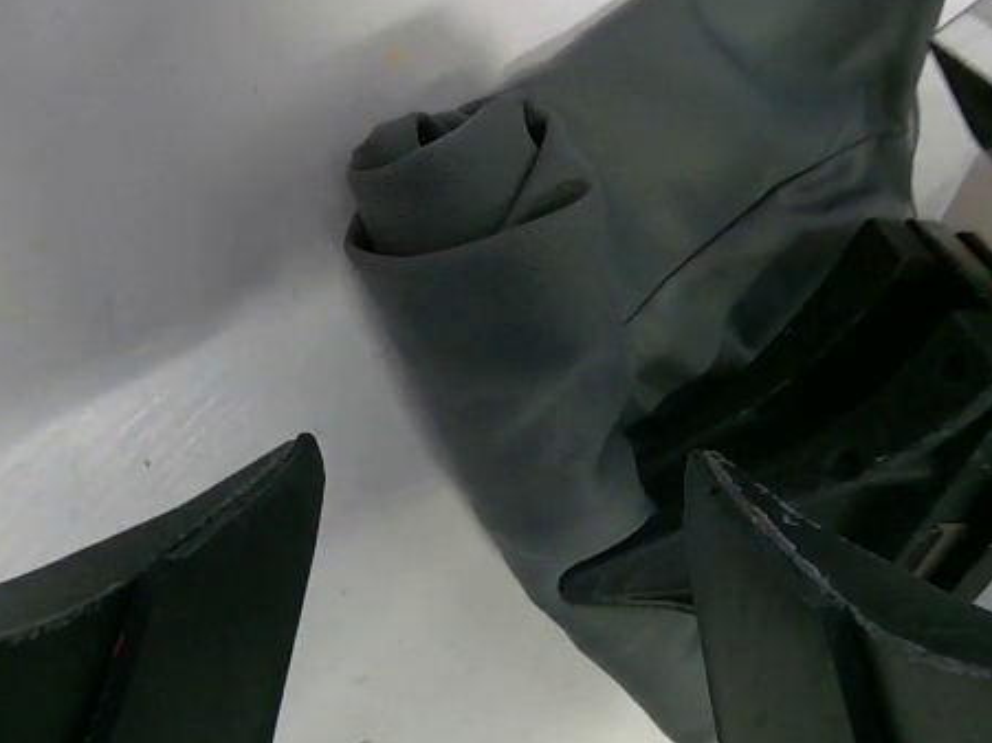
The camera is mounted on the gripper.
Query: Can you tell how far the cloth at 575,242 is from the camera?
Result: 18.8 cm
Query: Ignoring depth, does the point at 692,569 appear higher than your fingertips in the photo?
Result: no
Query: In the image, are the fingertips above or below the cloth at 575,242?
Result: below
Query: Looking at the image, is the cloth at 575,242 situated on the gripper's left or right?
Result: right
